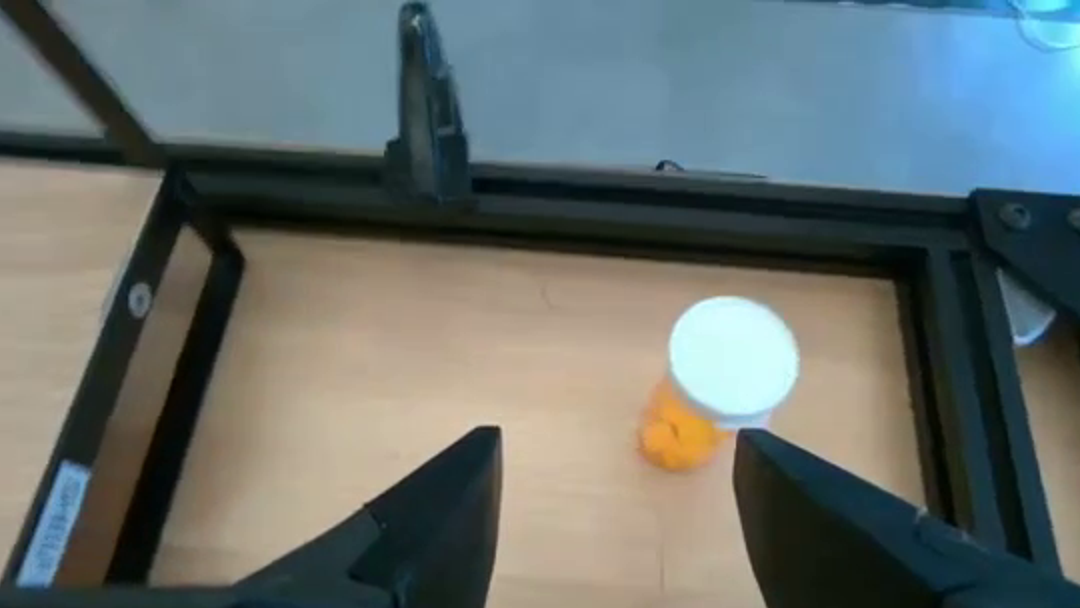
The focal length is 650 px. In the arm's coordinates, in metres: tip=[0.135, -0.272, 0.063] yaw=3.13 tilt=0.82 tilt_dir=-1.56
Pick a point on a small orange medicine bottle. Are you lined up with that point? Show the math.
Small orange medicine bottle: pixel (715, 385)
Going straight down, the gripper lands at: (602, 547)
Offset right in the picture: about 0.020 m
Offset up in the picture: about 0.020 m
Picture right, in the arm's axes = (cos(yaw), sin(yaw)) = (cos(3.13), sin(3.13)) = (-1.000, 0.012)
Picture up, in the arm's axes = (-sin(yaw), cos(yaw)) = (-0.012, -1.000)
Move = offset right * picture right + offset up * picture up = 0.020 * (-1.000, 0.012) + 0.020 * (-0.012, -1.000) = (-0.020, -0.020) m
New position = tip + move = (0.135, -0.272) + (-0.020, -0.020) = (0.115, -0.292) m
Distance to move = sqrt((-0.020)^2 + (-0.020)^2) = 0.028 m
Lined up (within 0.02 m)? 0.028 >= 0.02, so no
